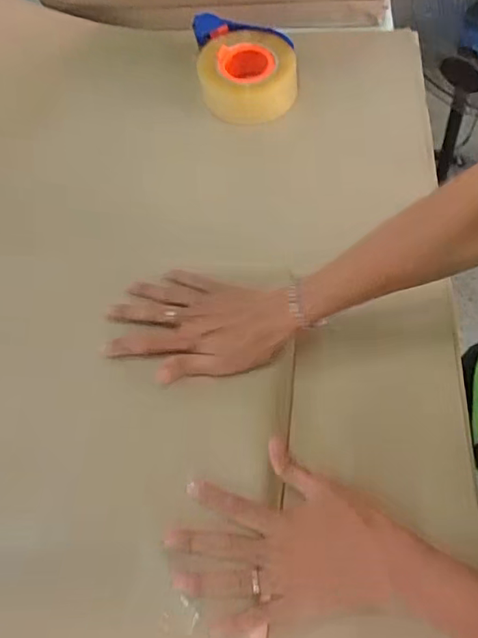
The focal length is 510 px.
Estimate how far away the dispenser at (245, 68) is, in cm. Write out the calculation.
Edges: (239, 23), (239, 124)
Actual size ≈ 14.2 cm
Size in pixels = 124 − 23 = 101 px
Depth = focal length × actual size ÷ size in pixels = 510 × 14.2 ÷ 101 = 71.7 cm
